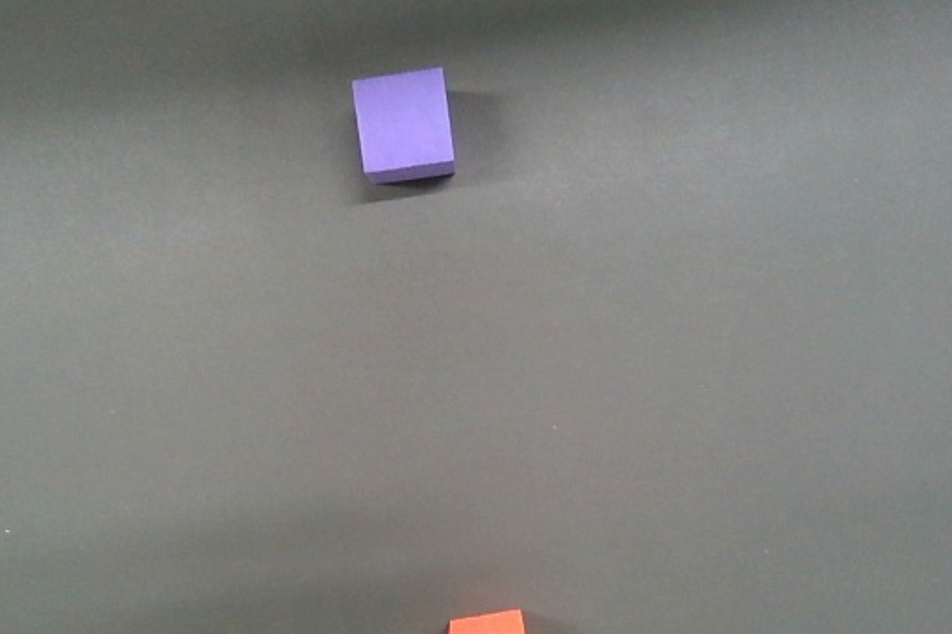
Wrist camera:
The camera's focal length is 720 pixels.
Planning a pinch grasp: is the small violet-purple matte cube @ (402, 117) narrower than the 100 millimetres finger gap? Format: JSON -> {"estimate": true}
